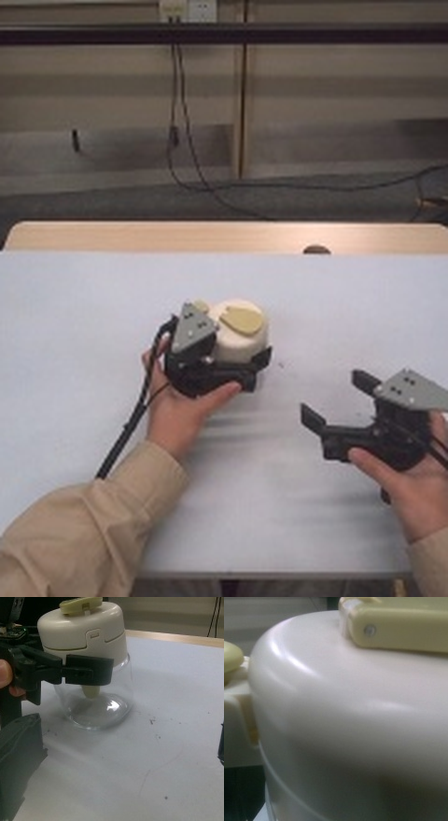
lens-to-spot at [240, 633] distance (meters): 1.26
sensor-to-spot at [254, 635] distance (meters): 1.30
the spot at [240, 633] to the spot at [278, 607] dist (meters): 0.28
